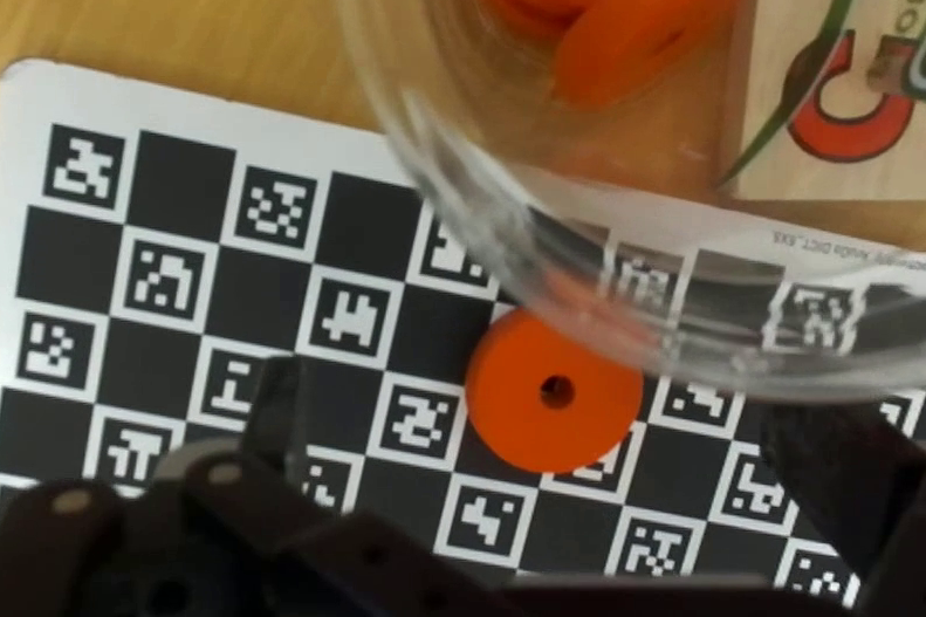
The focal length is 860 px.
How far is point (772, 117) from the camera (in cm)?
17.3
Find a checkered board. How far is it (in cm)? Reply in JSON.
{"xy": [214, 235], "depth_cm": 17.9}
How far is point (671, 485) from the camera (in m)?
0.193
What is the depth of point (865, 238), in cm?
18.7
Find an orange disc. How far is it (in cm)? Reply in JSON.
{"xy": [553, 396], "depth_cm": 18.2}
